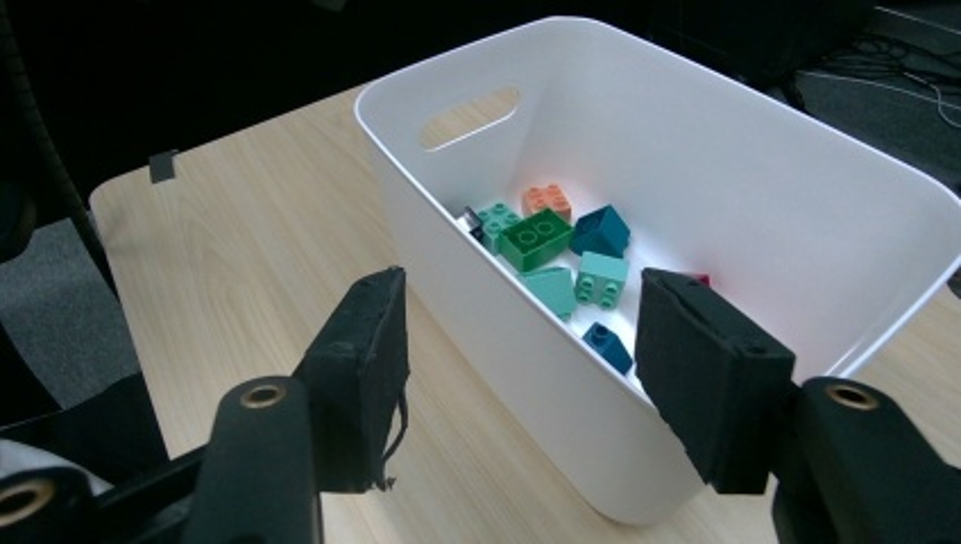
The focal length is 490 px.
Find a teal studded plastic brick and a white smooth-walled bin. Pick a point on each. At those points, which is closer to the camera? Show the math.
Teal studded plastic brick: at (601, 273), depth ≈ 32.8 cm
White smooth-walled bin: at (758, 200), depth ≈ 28.5 cm
Depths: 28.5 < 32.8
Answer: white smooth-walled bin
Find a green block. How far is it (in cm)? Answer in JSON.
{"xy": [549, 282], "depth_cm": 32.8}
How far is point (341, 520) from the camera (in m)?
0.268
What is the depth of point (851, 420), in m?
0.064
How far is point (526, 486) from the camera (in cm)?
27.7
